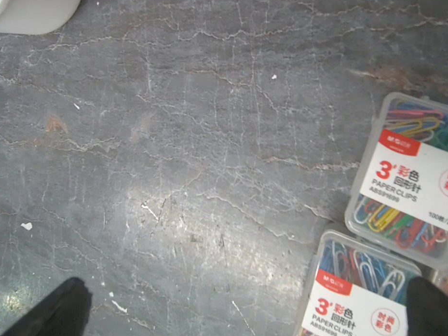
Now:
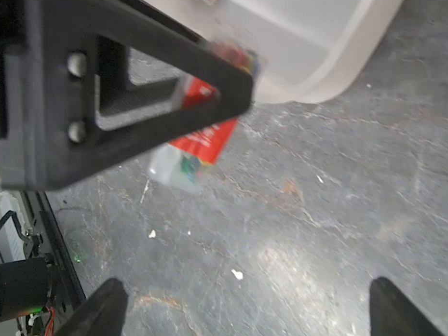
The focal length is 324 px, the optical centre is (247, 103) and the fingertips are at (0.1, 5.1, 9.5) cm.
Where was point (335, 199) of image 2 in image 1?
[93, 120]
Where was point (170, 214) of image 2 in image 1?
out of view
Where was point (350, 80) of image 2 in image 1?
out of view
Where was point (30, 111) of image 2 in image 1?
out of view
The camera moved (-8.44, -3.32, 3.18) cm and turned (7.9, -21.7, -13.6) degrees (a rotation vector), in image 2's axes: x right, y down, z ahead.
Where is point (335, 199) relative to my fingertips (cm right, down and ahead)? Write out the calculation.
In image 1: (93, 120)
Lens distortion: small
With the camera's turn undone = (93, 120) rotated by (-7.9, 21.7, 13.6) degrees = (220, 142)
Parallax in x = 220 - 335 = -115 px
Pixels from centre = 220 - 247 = -27 px
Depth = (focal length · move right - pixels from centre · move ahead) / parallax = (324 · (-8.44) - (-27) · 3.18) / (-115) = (-2734.56 - (-85.86)) / (-115) = -2648.7 / (-115) = 23.0 cm
Right of the camera ≈ 6.3 cm
Down from the camera ≈ 6.3 cm
From the fingertips = (right, down, depth) - fingertips = (6.3, 6.3, 23.0) - (0.1, 5.1, 9.5) = (6.2, 1.2, 13.5) cm
Between the fingers? no
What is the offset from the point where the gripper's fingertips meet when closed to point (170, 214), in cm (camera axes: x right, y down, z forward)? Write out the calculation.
In image 1: out of view, so can't triangulate
Estimated depth ≈ 32.8 cm
Right of the camera ≈ -7.8 cm
Down from the camera ≈ 10.5 cm
From the fingertips = (right, down, depth) - fingertips = (-7.8, 10.5, 32.8) - (0.1, 5.1, 9.5) = (-7.9, 5.4, 23.3) cm
Between the fingers? no
